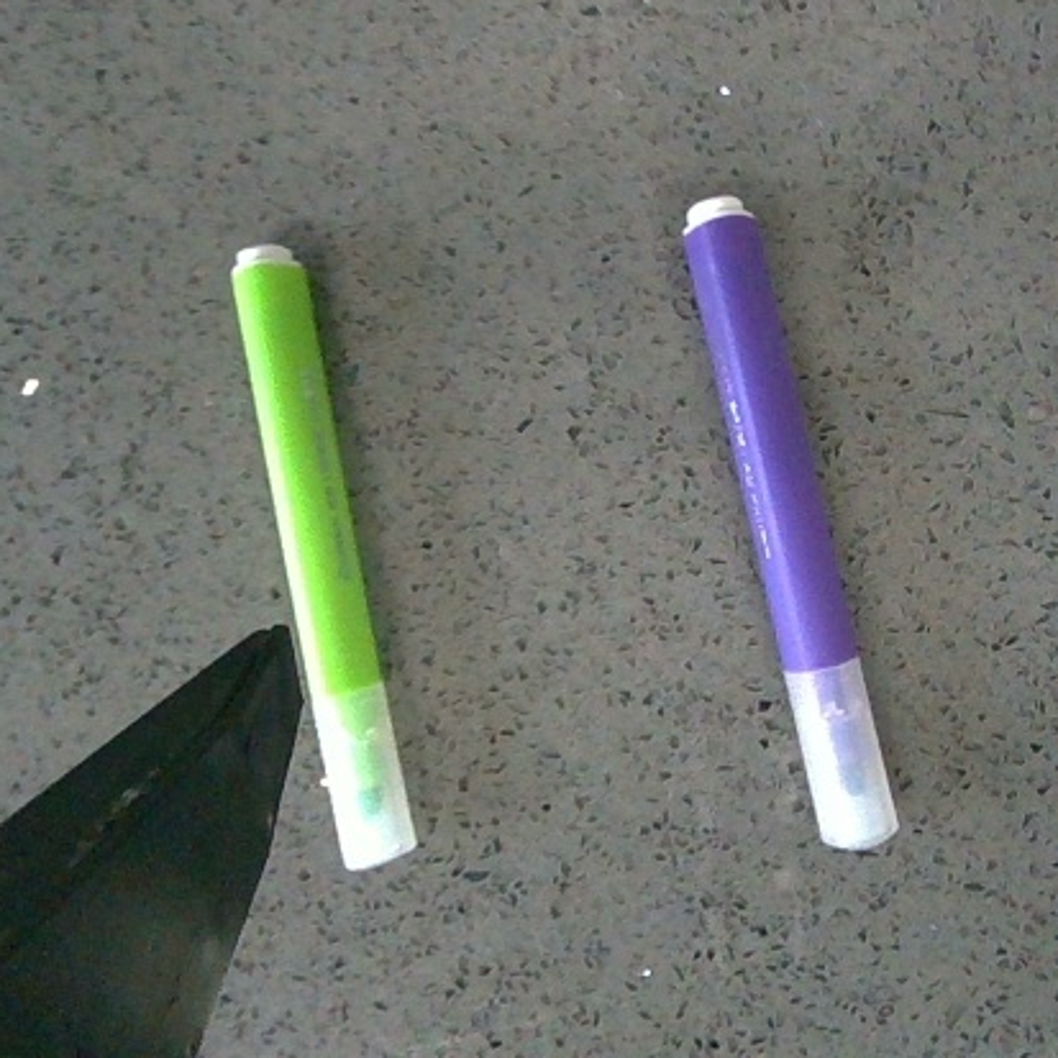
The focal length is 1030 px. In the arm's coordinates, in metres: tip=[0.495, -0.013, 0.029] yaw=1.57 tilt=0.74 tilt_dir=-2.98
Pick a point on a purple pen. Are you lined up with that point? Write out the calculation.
Purple pen: at (764, 416)
Going straight down, the gripper lands at: (718, 674)
Offset right in the image ≈ 0.010 m
Offset up in the image ≈ 0.050 m
Image right, in the arm's axes = (cos(yaw), sin(yaw)) = (cos(1.57), sin(1.57)) = (0.001, 1.000)
Image up, in the arm's axes = (-sin(yaw), cos(yaw)) = (-1.000, 0.001)
Move = offset right × image right + offset up × image up = 0.010 × (0.001, 1.000) + 0.050 × (-1.000, 0.001) = (-0.050, 0.010) m
Goal = tip + move = (0.495, -0.013) + (-0.050, 0.010) = (0.445, -0.003) m
Length of the move = √((-0.050)² + 0.010²) = 0.051 m
Lined up (within 0.02 m)? 0.051 ≥ 0.02, so no
